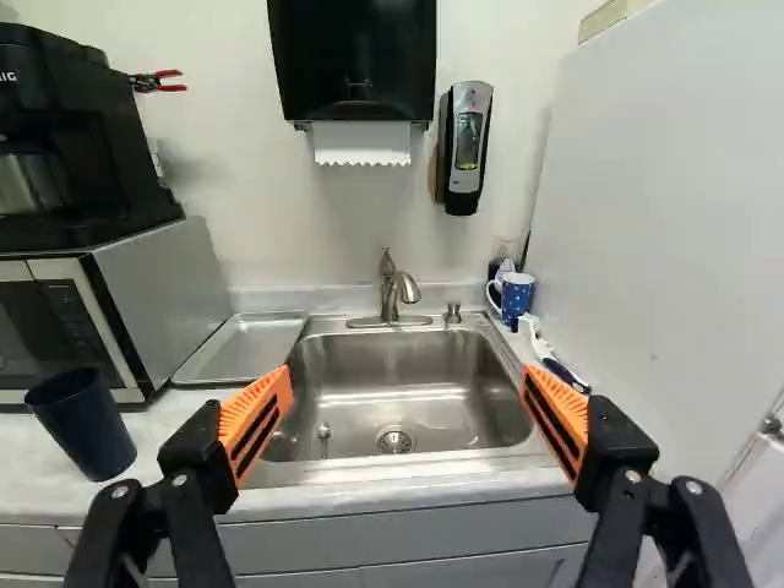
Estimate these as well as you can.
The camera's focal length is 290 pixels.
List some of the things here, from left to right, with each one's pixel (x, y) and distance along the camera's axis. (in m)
dark blue cup: [75, 407]; 0.392 m
silver microwave: [132, 309]; 0.536 m
red-handled pliers: [141, 82]; 0.589 m
metal tray: [246, 347]; 0.782 m
black paper towel dispenser: [342, 59]; 0.516 m
silver faucet: [396, 284]; 0.725 m
stainless steel sink: [437, 398]; 0.881 m
soap dispenser: [466, 108]; 0.675 m
blue mug: [517, 288]; 0.806 m

